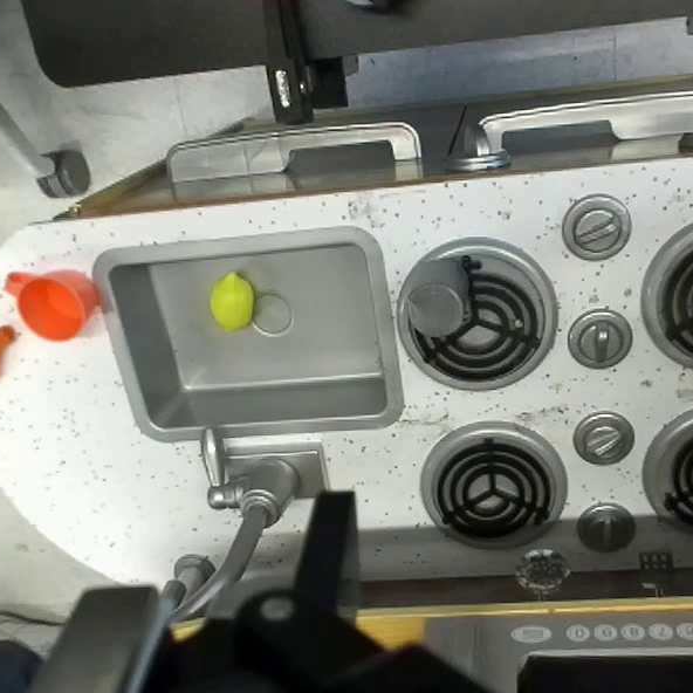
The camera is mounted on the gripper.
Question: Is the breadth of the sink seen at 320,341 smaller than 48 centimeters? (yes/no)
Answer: Yes.

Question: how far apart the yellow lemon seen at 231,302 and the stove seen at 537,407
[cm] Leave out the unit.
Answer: 28.8

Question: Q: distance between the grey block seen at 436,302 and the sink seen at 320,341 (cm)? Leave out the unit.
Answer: 20.7

